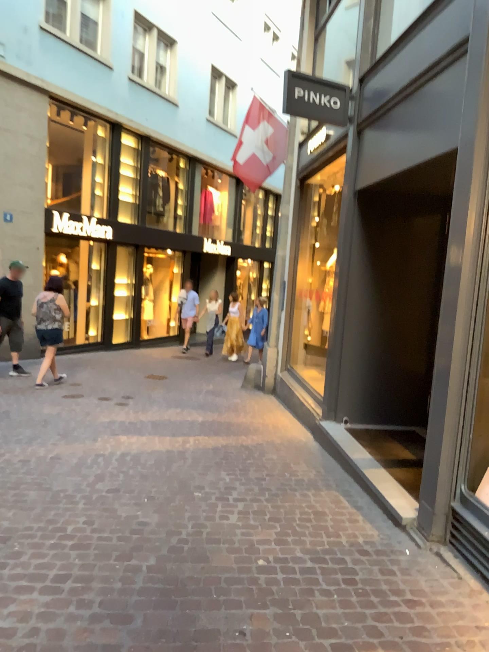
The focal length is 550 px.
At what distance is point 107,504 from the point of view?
341cm

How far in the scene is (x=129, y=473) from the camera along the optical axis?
402 cm

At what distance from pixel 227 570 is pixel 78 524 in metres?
0.96

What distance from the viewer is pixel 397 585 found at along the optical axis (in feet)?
8.38

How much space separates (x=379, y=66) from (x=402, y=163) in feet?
3.67

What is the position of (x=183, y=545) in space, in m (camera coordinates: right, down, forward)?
(-0.32, 1.20, 2.89)

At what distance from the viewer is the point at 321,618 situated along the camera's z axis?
225 cm

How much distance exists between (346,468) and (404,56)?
124 inches

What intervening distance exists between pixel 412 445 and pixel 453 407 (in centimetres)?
170

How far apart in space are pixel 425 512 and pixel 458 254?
4.89 ft

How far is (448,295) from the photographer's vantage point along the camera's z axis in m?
2.98

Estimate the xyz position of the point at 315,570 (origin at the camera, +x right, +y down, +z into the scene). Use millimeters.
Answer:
(353, 1227, 2660)

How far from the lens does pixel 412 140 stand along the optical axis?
3.80 m

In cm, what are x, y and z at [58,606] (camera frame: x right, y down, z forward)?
(-77, 119, 227)

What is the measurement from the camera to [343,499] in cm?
372

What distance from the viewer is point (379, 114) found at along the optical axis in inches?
177

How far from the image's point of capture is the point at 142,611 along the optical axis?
2.26 metres

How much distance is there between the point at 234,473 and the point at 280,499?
595mm
